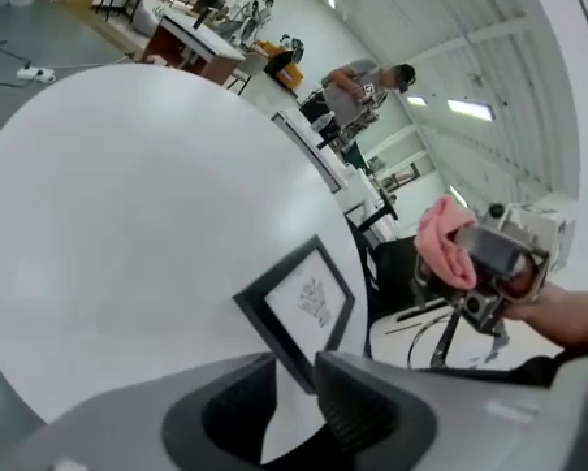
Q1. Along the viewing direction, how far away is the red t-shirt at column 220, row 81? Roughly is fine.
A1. I can't tell, because I don't see any red t-shirt.

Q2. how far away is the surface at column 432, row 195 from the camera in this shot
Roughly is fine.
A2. The z-distance from the camera to the surface at column 432, row 195 is 5.43 m.

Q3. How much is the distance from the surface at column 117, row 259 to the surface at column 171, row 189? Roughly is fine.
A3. A straight line from the surface at column 117, row 259 to the surface at column 171, row 189 would be 0.08 m long.

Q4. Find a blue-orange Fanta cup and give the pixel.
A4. I'd need a view that shows the blue-orange Fanta cup, and this one doesn't.

